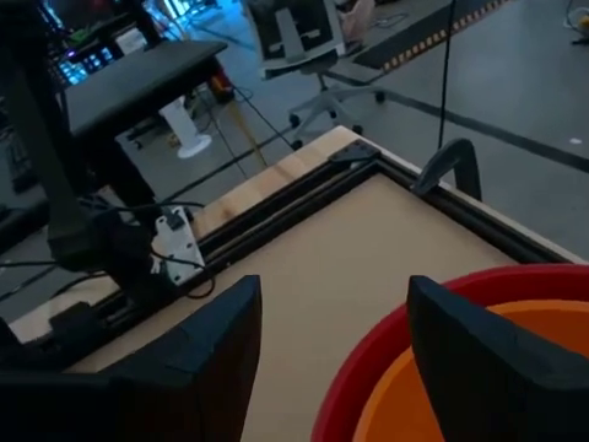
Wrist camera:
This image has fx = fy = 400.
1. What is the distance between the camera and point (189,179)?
I'd estimate 2458 millimetres.
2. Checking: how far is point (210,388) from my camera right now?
Maybe 64 millimetres.
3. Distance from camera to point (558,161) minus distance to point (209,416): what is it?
Approximately 1494 millimetres.
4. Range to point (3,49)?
Somewhere near 401 millimetres.
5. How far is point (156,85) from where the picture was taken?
Roughly 872 millimetres from the viewpoint.
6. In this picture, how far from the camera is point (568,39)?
2171 millimetres, roughly.
